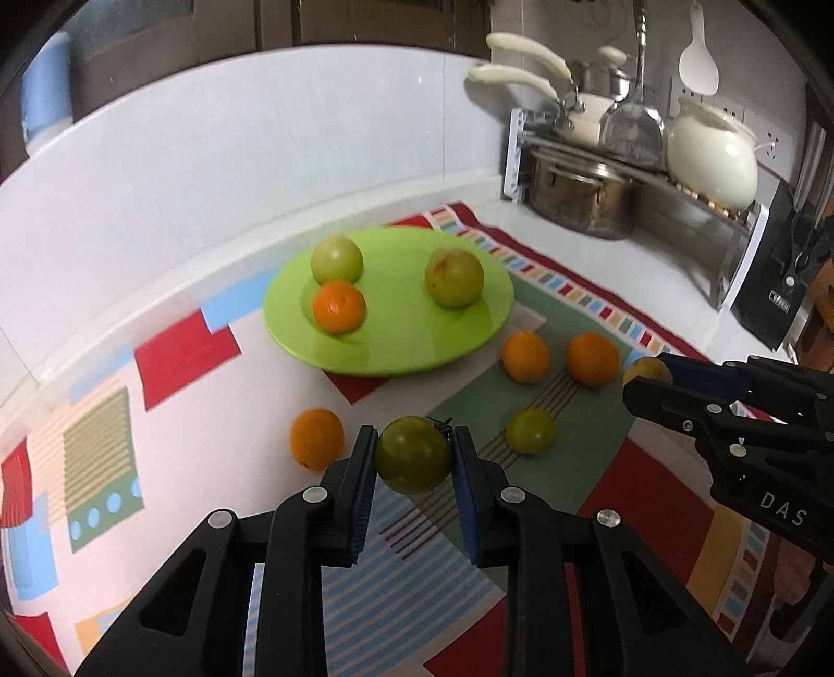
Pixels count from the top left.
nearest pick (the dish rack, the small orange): the small orange
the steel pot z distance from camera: 0.370 metres
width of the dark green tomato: 0.026 metres
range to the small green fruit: 0.164 metres
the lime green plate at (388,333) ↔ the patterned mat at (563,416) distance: 0.143 metres
